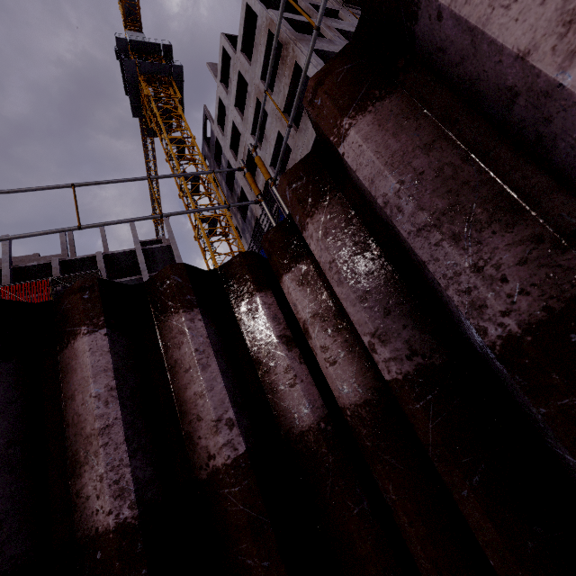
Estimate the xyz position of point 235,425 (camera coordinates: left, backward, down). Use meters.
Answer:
(0.27, -1.50, 0.71)

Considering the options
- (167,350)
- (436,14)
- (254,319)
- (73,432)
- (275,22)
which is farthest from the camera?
(275,22)

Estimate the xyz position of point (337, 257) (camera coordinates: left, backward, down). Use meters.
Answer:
(-0.24, -1.39, -0.15)

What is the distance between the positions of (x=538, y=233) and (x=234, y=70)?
95.5ft

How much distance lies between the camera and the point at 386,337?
122 centimetres

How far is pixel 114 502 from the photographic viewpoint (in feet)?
4.00

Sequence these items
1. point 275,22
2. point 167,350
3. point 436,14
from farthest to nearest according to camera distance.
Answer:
point 275,22 > point 167,350 > point 436,14

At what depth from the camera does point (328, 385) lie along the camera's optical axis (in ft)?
6.19

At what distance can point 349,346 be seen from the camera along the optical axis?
63.6 inches

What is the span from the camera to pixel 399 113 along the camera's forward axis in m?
1.02

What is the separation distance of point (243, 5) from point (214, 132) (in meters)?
12.4

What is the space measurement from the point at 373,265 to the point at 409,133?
532mm

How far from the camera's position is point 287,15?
18016mm

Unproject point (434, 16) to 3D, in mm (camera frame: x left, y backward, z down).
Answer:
(-401, -790, -744)

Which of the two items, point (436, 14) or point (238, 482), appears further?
point (238, 482)

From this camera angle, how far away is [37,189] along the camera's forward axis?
7.89 feet

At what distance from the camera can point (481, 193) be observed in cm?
85

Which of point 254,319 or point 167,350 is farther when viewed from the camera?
point 254,319

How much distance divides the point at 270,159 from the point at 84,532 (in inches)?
899

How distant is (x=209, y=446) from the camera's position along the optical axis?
1461 mm

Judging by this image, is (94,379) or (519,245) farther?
(94,379)

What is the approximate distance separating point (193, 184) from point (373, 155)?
2537 cm

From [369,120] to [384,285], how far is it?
2.15 ft
